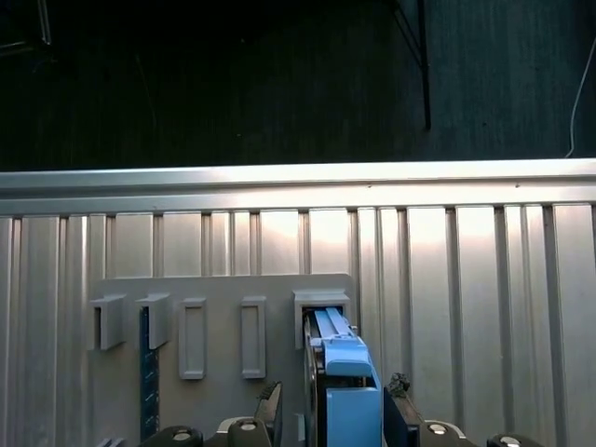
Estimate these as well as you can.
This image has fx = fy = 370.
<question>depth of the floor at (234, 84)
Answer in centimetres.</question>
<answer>around 110.3 centimetres</answer>
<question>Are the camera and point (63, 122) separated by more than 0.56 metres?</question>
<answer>yes</answer>
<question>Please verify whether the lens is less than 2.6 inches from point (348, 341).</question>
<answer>no</answer>
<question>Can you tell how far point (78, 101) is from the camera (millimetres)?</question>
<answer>around 1118 millimetres</answer>
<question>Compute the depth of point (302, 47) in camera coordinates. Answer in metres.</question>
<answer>around 1.106 metres</answer>
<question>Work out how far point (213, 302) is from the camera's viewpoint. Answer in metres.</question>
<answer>around 0.286 metres</answer>
